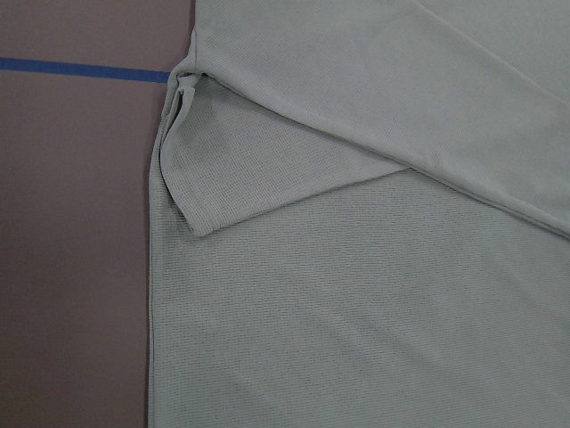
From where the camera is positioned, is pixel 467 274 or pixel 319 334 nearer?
pixel 319 334

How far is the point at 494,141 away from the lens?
1.263ft

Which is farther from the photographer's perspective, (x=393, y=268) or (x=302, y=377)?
(x=393, y=268)

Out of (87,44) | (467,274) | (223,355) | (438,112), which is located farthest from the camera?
(438,112)

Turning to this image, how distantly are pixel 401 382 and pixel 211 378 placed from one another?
0.484 ft

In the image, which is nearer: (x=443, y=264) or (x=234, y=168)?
(x=234, y=168)

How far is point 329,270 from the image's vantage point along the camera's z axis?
332mm

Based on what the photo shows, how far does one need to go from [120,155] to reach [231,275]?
125 mm

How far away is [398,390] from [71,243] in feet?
0.89

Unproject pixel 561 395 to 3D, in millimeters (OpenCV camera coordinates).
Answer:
(235, 153, 351)

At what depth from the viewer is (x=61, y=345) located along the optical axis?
28.4 centimetres

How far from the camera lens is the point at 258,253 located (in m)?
0.32

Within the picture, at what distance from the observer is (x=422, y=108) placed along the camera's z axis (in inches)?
14.83

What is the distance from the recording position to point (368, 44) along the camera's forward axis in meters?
0.38

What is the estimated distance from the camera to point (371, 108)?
1.201 feet

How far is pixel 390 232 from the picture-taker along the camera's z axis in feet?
1.15

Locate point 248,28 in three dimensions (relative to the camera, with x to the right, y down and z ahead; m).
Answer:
(-0.032, -0.164, 0.360)

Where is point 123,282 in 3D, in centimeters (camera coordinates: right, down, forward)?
(-11.7, 4.8, 30.0)

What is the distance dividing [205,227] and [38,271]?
0.391 ft

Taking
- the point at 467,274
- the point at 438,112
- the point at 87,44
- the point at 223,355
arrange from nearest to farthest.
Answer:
the point at 223,355 → the point at 87,44 → the point at 467,274 → the point at 438,112

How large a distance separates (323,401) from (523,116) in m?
0.32

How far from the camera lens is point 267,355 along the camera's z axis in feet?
1.01

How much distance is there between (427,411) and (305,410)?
0.10 meters
